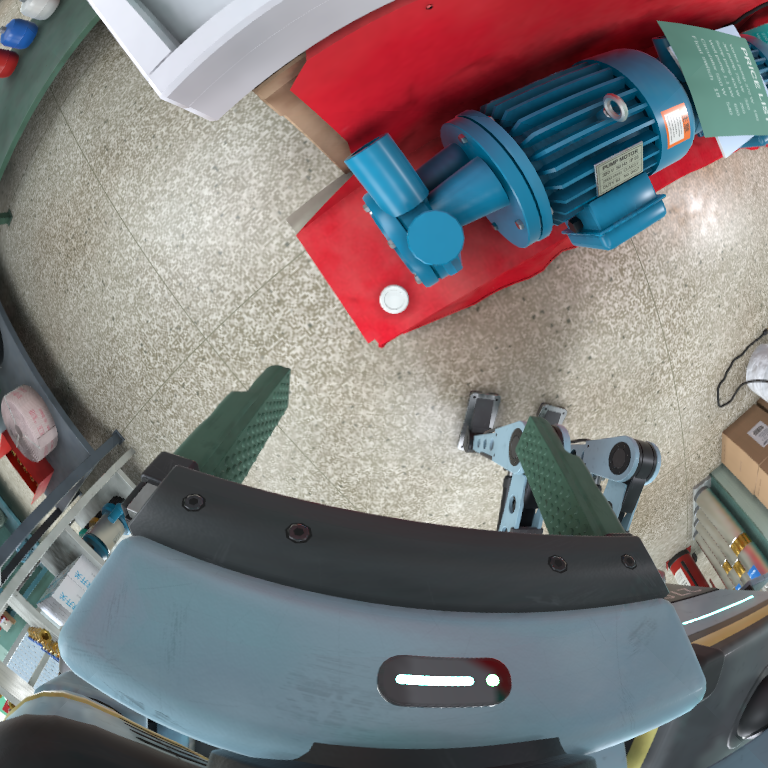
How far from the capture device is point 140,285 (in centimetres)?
88.5

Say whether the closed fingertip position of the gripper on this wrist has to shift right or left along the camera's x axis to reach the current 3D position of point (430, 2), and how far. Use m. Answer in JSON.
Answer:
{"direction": "right", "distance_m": 0.019}

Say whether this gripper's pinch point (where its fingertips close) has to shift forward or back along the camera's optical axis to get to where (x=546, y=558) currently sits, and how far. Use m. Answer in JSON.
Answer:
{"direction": "back", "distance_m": 0.094}

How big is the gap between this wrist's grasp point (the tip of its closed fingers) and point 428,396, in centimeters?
84.0

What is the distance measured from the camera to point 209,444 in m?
0.09

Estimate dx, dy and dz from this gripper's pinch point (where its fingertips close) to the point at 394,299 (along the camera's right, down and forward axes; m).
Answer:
(0.006, -0.154, 0.420)

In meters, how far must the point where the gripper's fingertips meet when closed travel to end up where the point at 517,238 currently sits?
0.38

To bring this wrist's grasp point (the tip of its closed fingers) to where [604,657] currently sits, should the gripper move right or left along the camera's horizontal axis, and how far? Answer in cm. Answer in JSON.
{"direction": "right", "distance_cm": 2.5}

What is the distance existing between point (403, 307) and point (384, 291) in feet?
0.14

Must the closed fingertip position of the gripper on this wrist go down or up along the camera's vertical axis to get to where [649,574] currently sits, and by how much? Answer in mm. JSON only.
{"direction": "down", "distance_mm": 30}

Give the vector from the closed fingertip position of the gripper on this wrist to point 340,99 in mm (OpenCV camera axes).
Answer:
(-47, -247, 67)

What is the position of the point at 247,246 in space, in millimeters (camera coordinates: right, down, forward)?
(-366, -368, 834)

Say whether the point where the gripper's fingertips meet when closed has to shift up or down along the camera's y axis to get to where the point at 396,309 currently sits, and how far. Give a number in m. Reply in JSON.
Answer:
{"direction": "up", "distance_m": 0.138}

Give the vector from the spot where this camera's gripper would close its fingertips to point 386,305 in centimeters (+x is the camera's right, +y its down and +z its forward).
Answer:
(-0.7, -14.4, 42.4)

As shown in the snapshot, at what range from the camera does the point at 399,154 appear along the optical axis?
31.4cm

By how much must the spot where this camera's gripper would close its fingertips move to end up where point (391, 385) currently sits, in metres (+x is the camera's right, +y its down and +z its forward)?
(0.010, -0.008, 0.825)

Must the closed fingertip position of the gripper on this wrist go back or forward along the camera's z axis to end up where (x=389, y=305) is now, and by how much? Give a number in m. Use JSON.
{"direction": "forward", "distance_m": 0.425}

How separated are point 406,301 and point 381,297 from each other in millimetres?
42

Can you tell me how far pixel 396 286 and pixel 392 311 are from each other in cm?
4.3

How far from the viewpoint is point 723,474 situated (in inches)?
39.27
